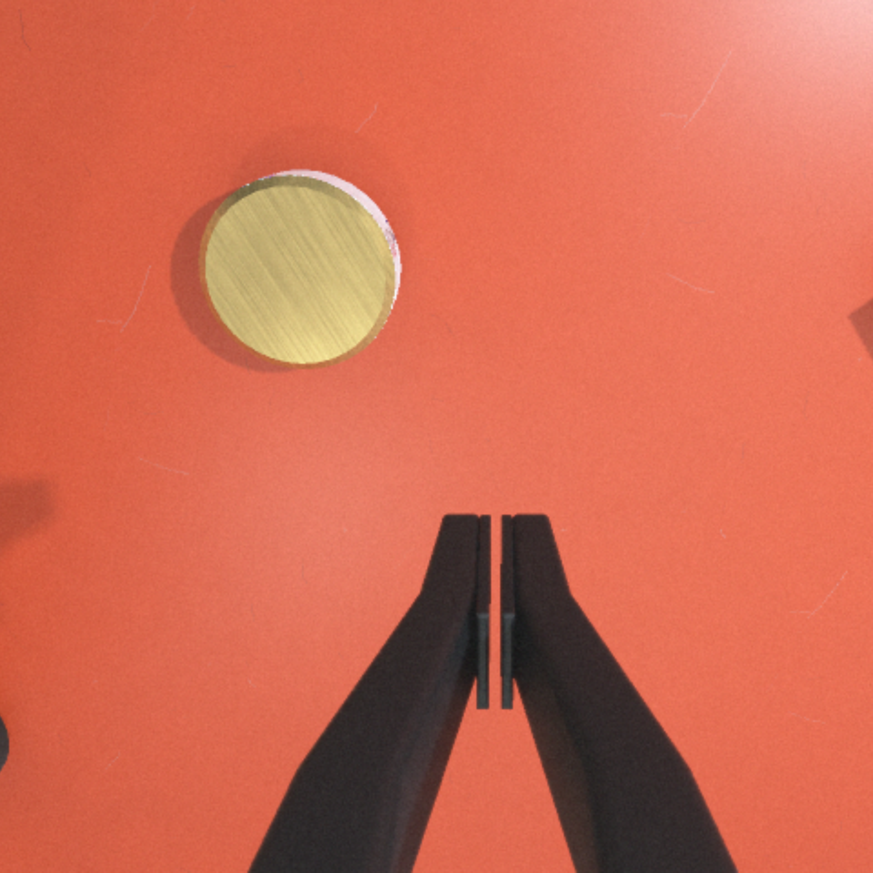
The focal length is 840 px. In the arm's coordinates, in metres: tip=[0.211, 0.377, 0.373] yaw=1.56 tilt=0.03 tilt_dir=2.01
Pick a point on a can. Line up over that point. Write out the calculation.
Can: at (301, 268)
Where the gripper would land: (484, 263)
Offset right in the image ~ -0.079 m
Offset up in the image ~ 0.003 m
Image right, in the arm's axes = (cos(yaw), sin(yaw)) = (cos(1.56), sin(1.56)) = (0.011, 1.000)
Image up, in the arm's axes = (-sin(yaw), cos(yaw)) = (-1.000, 0.011)
Move = offset right * image right + offset up * image up = -0.079 * (0.011, 1.000) + 0.003 * (-1.000, 0.011) = (-0.004, -0.079) m
Goal = tip + move = (0.211, 0.377) + (-0.004, -0.079) = (0.207, 0.298) m
Distance to move = sqrt((-0.004)**2 + (-0.079)**2) = 0.079 m
Lined up before the move (within 0.02 m)? 0.079 >= 0.02, so no
